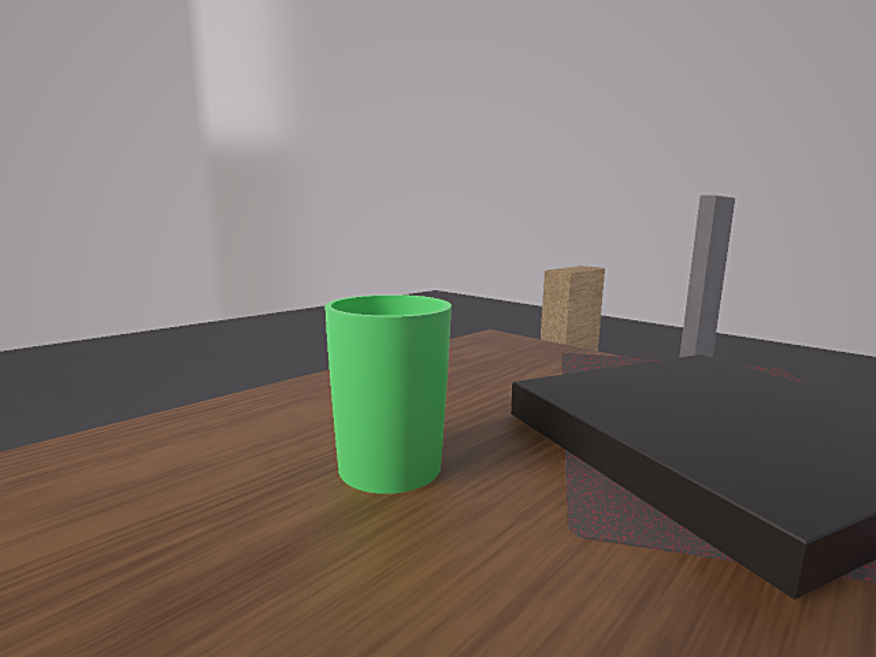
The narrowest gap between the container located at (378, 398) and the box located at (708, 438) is 79 mm.
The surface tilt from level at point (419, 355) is 88 degrees.
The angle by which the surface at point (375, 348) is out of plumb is 2 degrees.
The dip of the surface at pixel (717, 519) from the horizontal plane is 90 degrees.
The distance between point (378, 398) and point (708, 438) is 190 mm.
